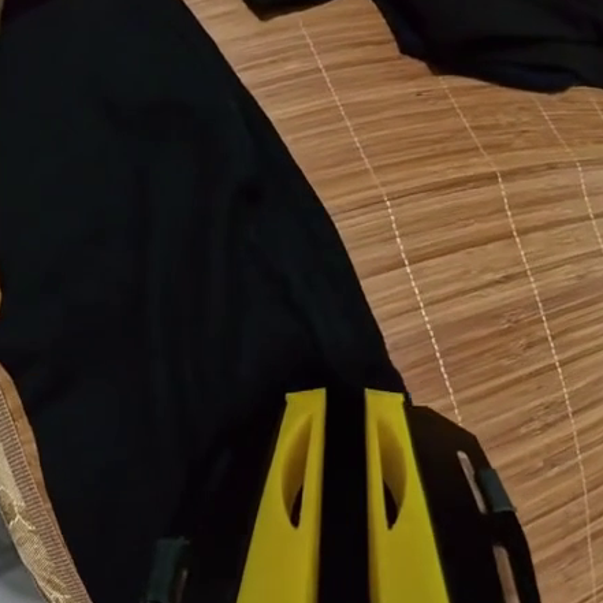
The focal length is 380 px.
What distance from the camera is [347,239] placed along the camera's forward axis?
0.262m

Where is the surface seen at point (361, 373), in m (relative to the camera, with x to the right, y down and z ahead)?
(0.038, 0.044, 0.233)

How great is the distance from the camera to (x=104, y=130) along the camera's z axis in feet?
0.888

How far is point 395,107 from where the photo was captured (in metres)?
0.282

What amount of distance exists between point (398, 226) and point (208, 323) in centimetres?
14.2

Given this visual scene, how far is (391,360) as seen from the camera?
24.5cm

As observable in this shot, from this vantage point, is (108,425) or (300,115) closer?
(108,425)

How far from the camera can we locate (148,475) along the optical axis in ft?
0.724

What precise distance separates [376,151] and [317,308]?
0.128 meters

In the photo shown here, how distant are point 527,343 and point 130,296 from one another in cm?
27.7

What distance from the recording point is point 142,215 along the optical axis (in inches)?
10.01

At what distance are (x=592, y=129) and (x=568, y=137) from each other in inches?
1.50

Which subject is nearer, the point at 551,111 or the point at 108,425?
the point at 108,425

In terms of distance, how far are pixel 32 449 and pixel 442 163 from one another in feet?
1.218

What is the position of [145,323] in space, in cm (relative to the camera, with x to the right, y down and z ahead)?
(-10.1, 1.0, 24.0)

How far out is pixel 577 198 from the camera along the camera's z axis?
0.872 ft

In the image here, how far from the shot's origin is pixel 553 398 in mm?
236

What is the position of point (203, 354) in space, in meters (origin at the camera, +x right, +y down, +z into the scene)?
(-0.062, 0.031, 0.234)

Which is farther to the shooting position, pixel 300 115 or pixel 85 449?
pixel 300 115

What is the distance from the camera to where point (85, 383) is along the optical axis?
235 mm

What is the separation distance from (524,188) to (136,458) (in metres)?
0.343
